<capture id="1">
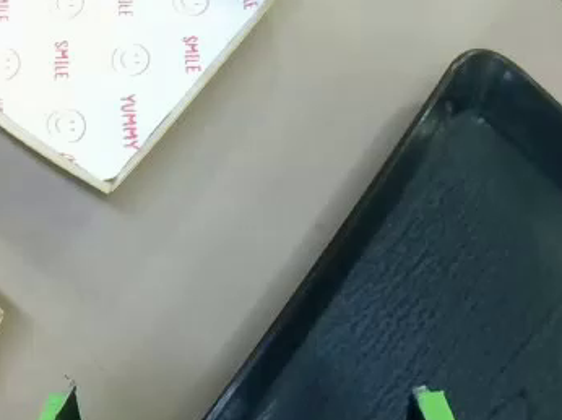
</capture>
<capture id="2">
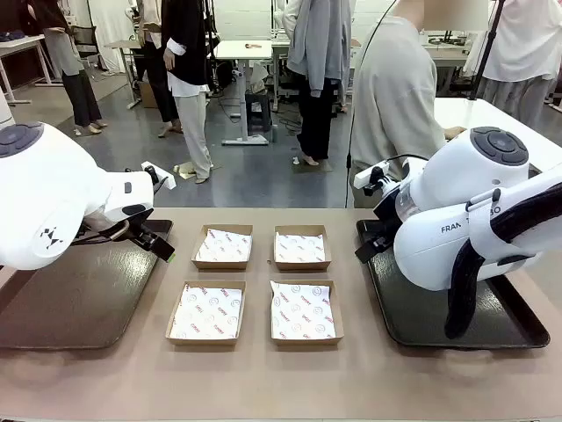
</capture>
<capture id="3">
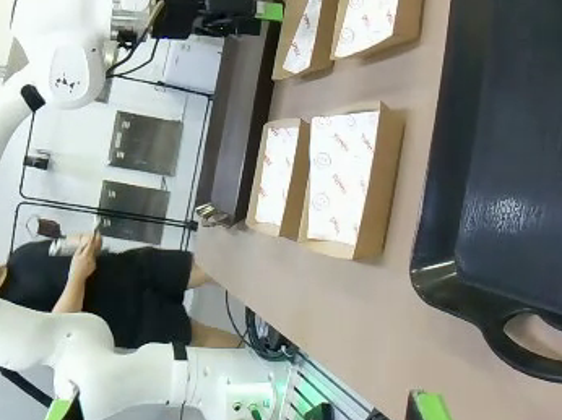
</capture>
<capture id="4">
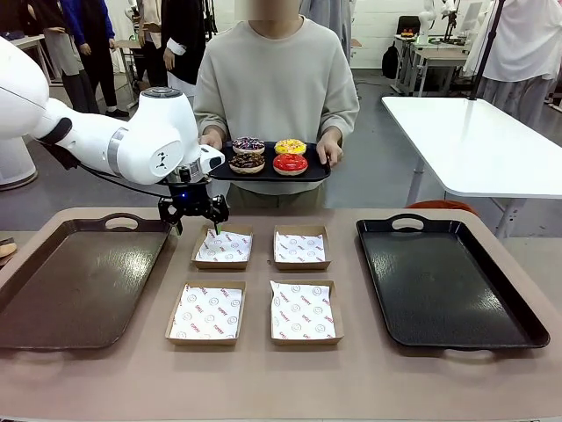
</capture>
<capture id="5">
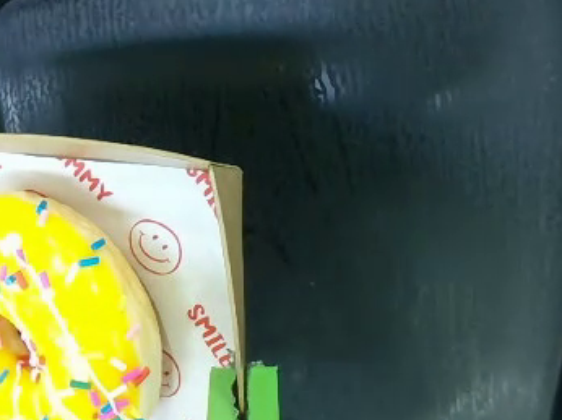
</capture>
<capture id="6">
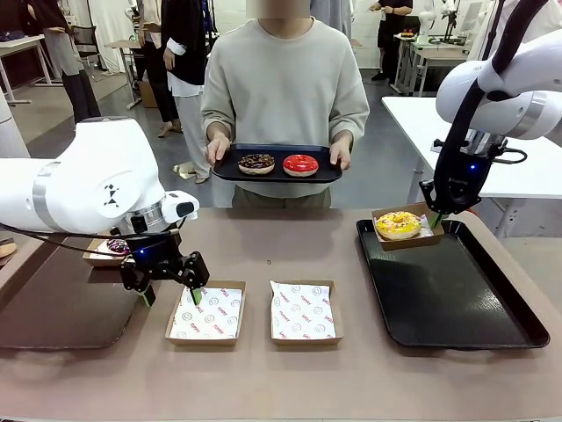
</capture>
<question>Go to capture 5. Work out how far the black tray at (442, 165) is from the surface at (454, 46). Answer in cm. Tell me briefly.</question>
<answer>Straight line: 4.7 cm.</answer>
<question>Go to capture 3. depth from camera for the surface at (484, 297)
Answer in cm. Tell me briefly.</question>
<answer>Approximately 36.4 cm.</answer>
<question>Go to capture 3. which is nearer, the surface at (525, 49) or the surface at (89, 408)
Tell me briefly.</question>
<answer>the surface at (525, 49)</answer>
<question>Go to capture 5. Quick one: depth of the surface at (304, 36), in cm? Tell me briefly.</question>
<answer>Estimated at 21.4 cm.</answer>
